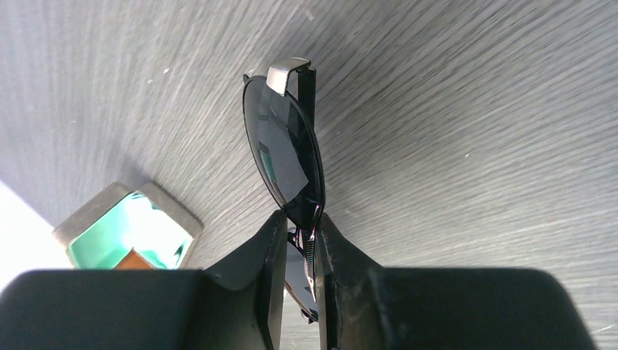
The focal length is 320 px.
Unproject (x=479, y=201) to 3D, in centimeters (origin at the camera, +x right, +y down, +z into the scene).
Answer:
(7.4, 1.0, 13.4)

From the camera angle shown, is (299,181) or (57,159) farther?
(57,159)

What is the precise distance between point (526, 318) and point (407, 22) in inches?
4.02

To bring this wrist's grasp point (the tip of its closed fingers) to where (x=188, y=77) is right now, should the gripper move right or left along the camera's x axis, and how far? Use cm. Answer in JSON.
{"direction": "left", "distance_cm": 6.3}

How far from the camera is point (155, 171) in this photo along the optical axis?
0.268 metres

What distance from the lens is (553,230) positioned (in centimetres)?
12.4

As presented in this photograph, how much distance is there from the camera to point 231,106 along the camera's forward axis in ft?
0.571

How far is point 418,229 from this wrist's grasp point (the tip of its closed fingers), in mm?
62

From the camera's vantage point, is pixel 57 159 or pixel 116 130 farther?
pixel 57 159

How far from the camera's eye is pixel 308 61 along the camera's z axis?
12.1 cm

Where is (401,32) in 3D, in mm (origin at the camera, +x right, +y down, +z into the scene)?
(34, -51, 109)

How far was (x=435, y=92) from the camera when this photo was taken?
116 mm

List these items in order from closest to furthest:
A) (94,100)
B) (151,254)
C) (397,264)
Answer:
(397,264)
(94,100)
(151,254)

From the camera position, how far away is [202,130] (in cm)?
20.0

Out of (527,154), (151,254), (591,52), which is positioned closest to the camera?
(591,52)

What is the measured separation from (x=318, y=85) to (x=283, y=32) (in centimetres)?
2.6

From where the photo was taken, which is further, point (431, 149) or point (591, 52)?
point (431, 149)

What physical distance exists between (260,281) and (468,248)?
0.399 ft

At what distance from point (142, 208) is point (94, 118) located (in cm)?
8.8

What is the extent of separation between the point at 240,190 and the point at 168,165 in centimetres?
7.4

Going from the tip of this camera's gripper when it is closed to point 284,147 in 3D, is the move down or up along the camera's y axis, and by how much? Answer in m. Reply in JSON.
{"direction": "up", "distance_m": 0.031}

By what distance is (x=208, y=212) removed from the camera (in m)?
0.265

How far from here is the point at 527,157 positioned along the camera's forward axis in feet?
0.372

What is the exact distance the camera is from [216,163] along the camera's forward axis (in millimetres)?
215

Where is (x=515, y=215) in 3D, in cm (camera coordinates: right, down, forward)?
(8.7, 1.5, 12.9)

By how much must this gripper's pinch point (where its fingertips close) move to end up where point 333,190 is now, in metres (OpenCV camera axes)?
(0.019, -0.012, 0.024)

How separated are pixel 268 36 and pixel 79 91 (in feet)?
0.662
